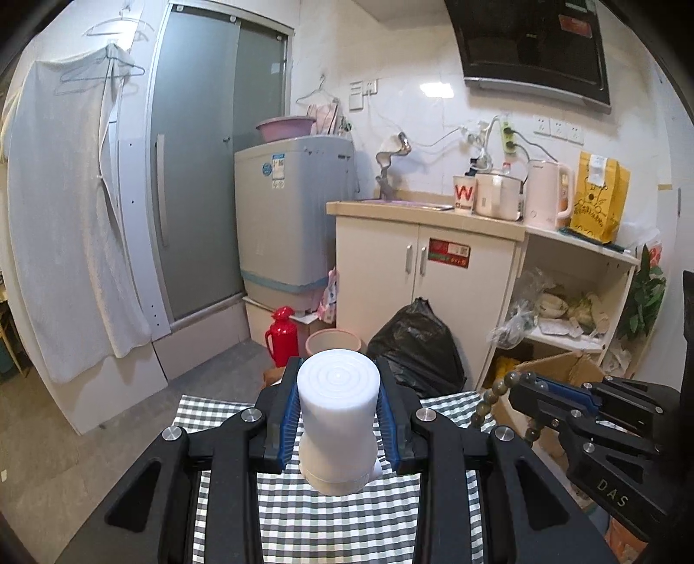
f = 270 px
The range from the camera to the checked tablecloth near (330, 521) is 24.9 cm.
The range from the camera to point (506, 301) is 76.1 cm.
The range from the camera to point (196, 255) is 117.1 cm.
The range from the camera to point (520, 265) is 71.5 cm.
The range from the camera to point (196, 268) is 118.7 cm.
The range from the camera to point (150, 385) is 103.3 cm.
